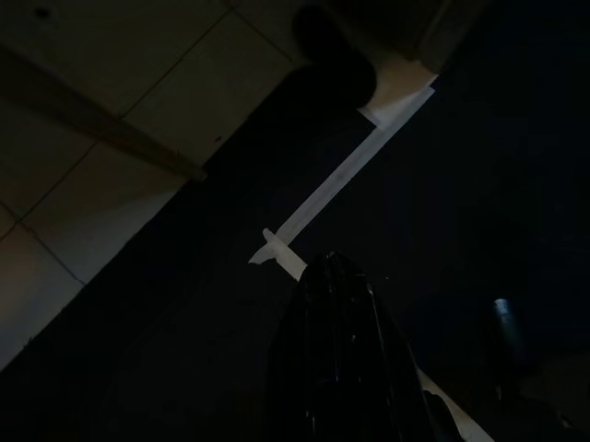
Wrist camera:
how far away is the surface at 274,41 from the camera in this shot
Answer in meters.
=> 0.785 m.
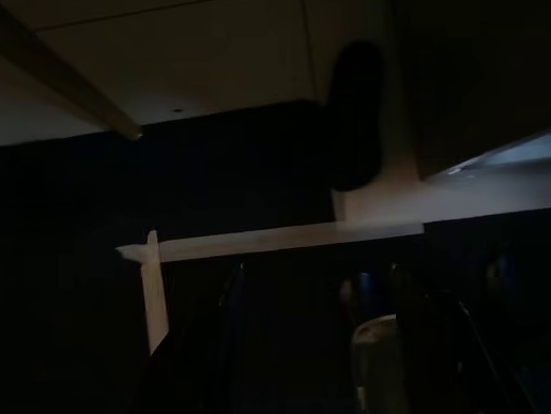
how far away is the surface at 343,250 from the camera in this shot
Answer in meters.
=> 0.707 m.
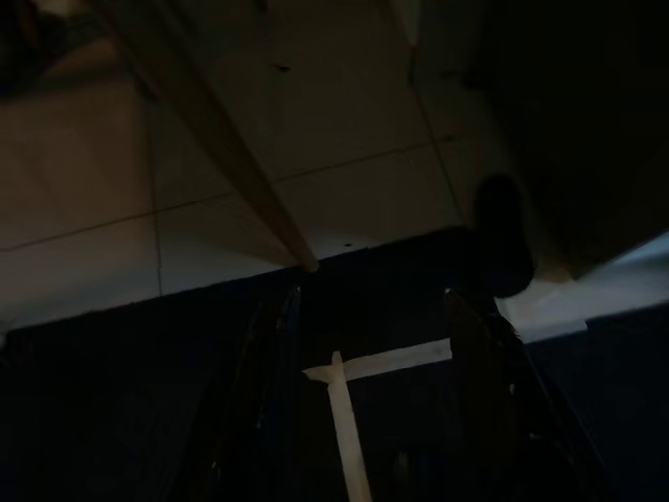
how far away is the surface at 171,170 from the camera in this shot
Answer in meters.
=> 0.958 m.
